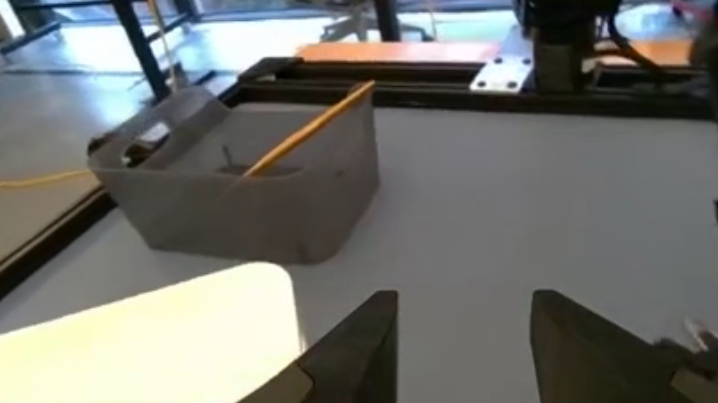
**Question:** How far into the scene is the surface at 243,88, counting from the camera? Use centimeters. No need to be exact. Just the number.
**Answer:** 69

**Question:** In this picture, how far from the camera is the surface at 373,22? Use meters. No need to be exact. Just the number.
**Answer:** 2.73

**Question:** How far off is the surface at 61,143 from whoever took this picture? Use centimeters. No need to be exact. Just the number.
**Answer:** 308

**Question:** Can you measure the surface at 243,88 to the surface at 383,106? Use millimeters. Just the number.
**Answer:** 183

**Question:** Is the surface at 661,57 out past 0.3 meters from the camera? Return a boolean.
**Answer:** True

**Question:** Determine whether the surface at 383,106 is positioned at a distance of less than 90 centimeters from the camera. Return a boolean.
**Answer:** True

